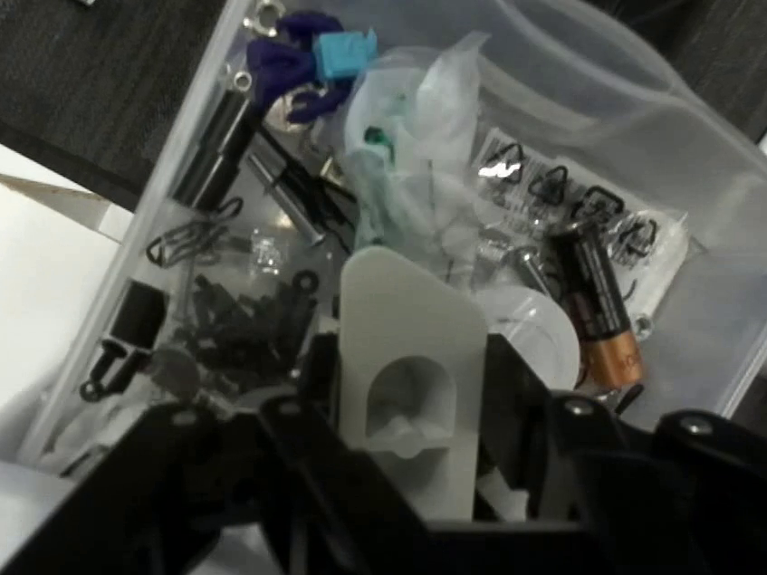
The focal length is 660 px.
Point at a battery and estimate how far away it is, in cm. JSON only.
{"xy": [594, 301], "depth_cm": 18.4}
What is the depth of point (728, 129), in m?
0.15
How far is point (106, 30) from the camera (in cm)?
101.4
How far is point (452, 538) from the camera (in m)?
0.09
